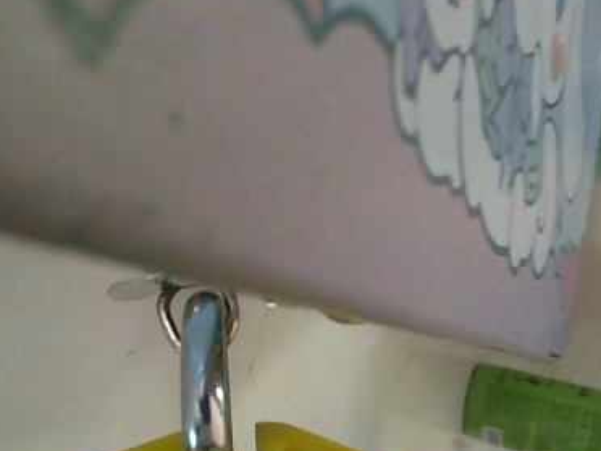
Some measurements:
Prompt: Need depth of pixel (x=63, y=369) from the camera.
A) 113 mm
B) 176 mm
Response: A

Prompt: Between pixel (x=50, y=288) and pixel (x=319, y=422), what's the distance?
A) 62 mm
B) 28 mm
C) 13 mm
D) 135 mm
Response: D

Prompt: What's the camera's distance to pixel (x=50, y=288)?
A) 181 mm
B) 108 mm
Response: B

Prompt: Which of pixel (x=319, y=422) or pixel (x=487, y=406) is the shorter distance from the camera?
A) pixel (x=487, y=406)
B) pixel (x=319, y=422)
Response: B

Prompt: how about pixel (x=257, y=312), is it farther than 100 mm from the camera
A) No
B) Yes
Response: B

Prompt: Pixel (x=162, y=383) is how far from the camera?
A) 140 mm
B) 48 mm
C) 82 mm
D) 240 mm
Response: A

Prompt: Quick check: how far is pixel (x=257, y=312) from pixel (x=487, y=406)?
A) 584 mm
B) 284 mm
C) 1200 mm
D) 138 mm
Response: B

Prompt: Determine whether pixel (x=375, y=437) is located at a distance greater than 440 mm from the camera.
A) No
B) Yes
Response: A

